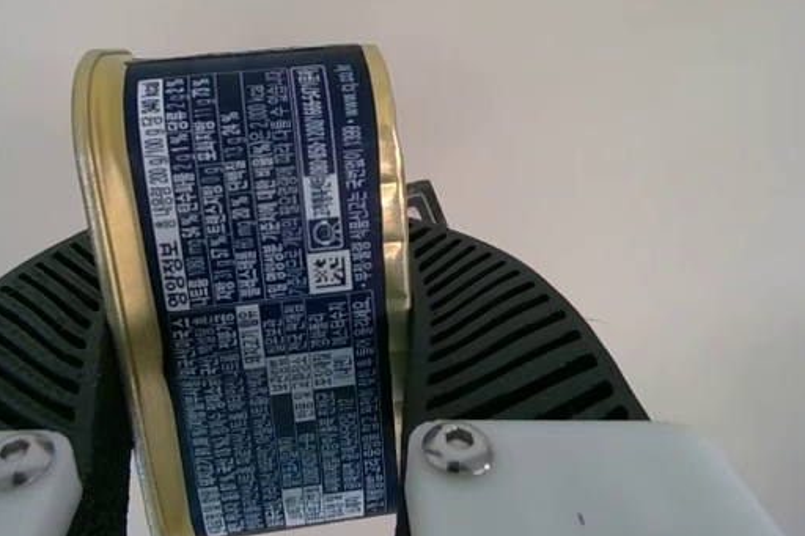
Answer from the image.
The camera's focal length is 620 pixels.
> Looking at the gripper camera image, is the can at (242, 175) narrower than 0.1 m?
1: No
2: Yes
2
> which way should the can at (242, 175) move sideways to be horizontally centered in the image? choose one please.
1: left
2: right
2
